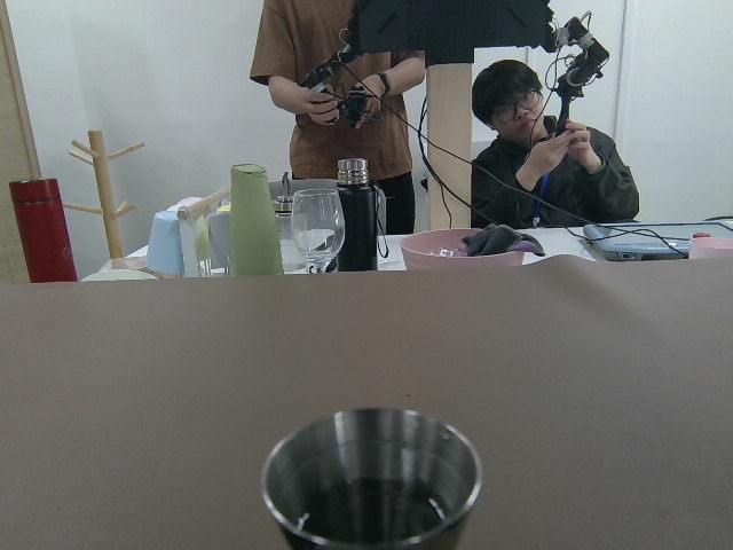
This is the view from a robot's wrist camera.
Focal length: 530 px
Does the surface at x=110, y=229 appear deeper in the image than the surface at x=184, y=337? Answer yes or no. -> yes
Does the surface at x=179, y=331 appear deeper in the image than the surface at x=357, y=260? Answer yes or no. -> no
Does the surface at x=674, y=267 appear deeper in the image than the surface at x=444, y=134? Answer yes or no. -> no
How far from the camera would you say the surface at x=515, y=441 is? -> about 31.9 centimetres
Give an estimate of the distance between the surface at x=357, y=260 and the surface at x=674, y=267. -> about 45.7 centimetres
